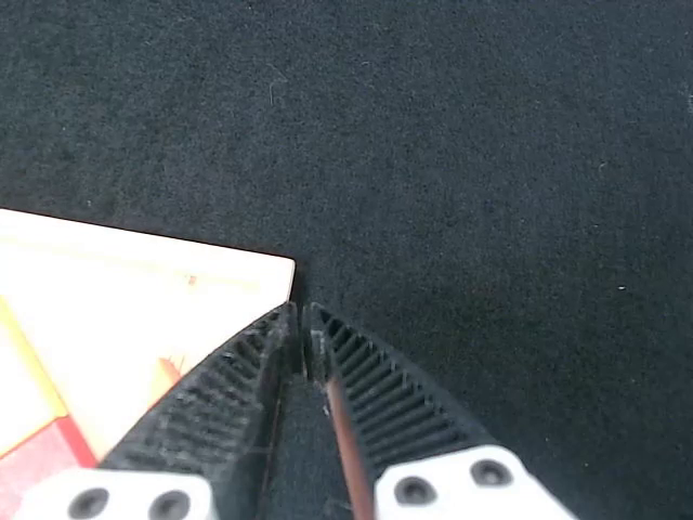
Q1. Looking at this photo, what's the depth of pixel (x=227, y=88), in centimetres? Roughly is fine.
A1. 19 cm.

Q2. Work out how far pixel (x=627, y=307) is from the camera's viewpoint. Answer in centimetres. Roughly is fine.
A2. 17 cm.

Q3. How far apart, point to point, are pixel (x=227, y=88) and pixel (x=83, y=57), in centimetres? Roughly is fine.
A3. 6 cm.

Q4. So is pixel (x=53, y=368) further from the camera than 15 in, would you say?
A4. No.

